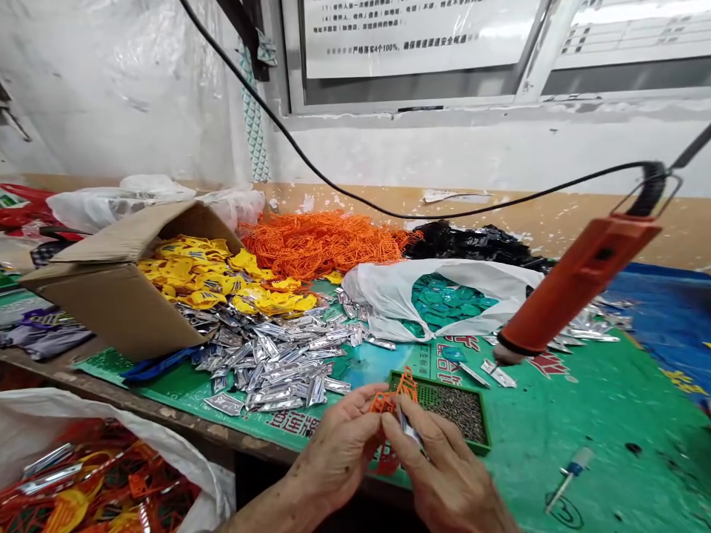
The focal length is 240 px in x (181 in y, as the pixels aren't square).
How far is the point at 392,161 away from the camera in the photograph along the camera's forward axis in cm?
82.6

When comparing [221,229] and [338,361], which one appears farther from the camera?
[221,229]

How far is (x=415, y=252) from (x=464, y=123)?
0.510m

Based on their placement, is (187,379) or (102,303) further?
(187,379)

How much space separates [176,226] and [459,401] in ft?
2.460

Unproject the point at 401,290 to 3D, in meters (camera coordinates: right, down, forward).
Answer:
(0.102, 0.071, 0.538)

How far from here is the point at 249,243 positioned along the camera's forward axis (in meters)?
0.724

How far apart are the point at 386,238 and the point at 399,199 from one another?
297 mm

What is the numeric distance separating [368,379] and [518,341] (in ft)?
0.839

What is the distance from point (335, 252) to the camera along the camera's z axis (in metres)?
0.721

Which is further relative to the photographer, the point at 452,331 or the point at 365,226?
the point at 365,226

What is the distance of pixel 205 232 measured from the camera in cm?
57.5

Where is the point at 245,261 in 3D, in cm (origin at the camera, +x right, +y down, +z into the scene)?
(-29.2, -1.8, 60.6)

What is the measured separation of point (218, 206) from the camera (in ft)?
2.029

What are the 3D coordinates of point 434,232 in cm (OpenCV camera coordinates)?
(26.5, -15.4, 81.9)

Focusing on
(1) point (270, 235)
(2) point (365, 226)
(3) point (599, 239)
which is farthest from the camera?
(2) point (365, 226)

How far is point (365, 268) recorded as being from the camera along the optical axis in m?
0.621

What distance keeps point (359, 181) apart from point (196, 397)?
0.931m

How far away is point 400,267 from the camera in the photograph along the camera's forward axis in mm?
580

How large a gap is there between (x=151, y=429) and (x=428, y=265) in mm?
595

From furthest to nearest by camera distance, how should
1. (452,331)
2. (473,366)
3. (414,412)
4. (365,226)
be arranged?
(365,226) > (452,331) > (473,366) > (414,412)

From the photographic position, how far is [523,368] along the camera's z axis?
1.442 ft

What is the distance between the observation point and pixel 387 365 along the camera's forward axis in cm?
43.2
